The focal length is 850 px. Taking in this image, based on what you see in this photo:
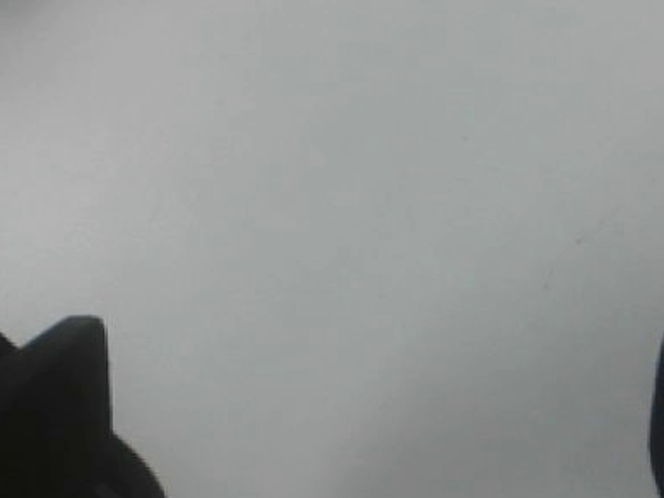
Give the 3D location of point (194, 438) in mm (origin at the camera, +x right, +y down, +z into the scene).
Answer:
(-47, 65, 312)

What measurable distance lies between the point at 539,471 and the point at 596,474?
20 millimetres

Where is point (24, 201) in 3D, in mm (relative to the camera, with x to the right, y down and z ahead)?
(-110, -18, 318)

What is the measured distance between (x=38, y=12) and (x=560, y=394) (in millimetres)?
240

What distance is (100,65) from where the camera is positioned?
322mm

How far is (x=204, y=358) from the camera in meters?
0.314

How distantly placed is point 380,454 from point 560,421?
0.215ft

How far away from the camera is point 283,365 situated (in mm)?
313

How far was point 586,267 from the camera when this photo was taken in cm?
31.6

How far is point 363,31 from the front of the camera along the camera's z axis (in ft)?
1.057

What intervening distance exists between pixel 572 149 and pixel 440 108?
0.053m

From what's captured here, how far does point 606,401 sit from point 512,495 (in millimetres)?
48

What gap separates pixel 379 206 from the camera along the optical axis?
31.7 cm

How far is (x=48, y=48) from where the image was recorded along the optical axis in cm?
32.4

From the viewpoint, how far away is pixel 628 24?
0.325 metres

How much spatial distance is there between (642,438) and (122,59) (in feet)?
0.775

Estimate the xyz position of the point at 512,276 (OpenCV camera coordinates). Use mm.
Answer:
(67, 10, 316)

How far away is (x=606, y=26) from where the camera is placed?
32.4 centimetres
